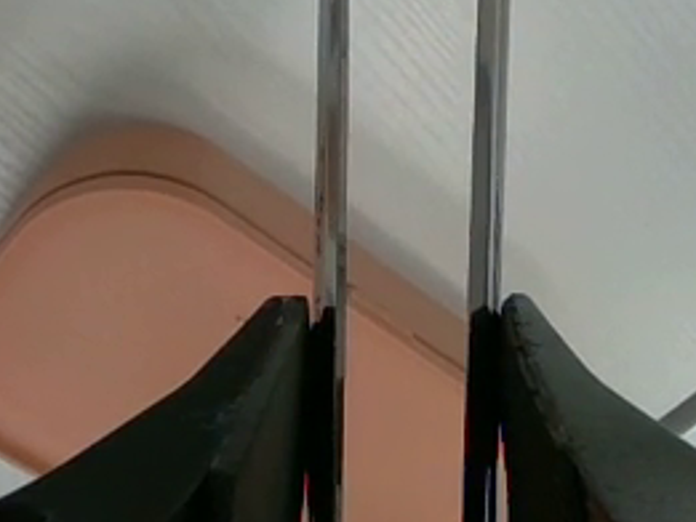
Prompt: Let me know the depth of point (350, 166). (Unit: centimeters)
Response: 32.8

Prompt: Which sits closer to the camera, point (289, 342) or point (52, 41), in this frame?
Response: point (289, 342)

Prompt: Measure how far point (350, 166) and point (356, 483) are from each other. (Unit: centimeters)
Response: 9.9

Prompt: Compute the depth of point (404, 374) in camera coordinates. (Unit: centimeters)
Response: 31.1

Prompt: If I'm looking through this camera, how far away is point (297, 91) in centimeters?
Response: 31.6

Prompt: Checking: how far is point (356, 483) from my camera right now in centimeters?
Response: 33.0

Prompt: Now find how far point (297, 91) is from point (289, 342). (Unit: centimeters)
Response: 20.2

